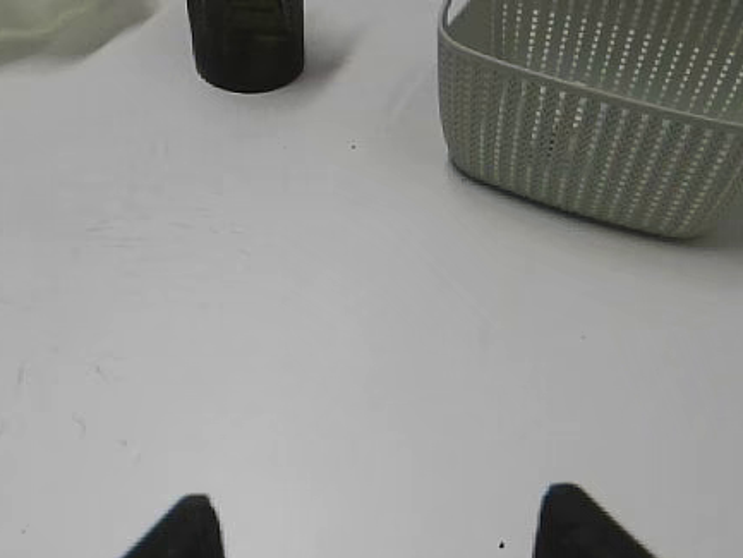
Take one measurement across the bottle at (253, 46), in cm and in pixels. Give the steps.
Real size ≈ 7.2 cm
Opposite edges: (194, 46), (302, 46)
Apparent size = 302 - 194 = 108 px
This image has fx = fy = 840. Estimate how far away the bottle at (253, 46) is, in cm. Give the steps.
Depth = focal length · real size / apparent size = 840 · 7.2 / 108 = 56.0 cm
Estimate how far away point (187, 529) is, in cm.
10.3
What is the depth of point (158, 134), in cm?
54.1
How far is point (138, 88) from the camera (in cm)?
57.0
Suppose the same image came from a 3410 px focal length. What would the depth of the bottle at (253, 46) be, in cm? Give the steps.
Depth = focal length · real size / apparent size = 3410 · 7.2 / 108 = 227.3 cm
